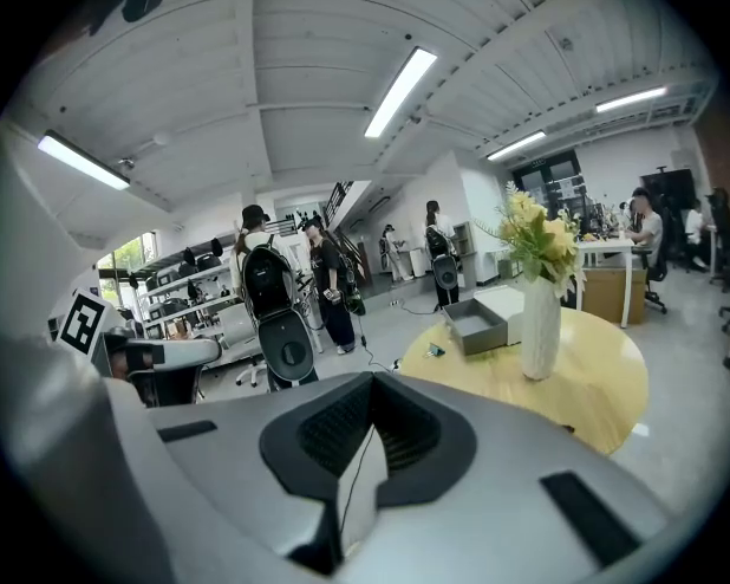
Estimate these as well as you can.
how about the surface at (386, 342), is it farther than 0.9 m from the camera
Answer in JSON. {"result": true}
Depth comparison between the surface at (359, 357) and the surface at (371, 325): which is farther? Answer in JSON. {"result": "surface at (371, 325)"}
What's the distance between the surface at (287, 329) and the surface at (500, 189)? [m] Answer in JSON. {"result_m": 4.97}
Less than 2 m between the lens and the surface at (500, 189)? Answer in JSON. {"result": false}
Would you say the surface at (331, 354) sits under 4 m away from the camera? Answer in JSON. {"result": true}
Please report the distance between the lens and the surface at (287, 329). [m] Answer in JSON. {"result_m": 1.18}
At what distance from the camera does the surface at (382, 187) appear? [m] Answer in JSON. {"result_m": 4.34}
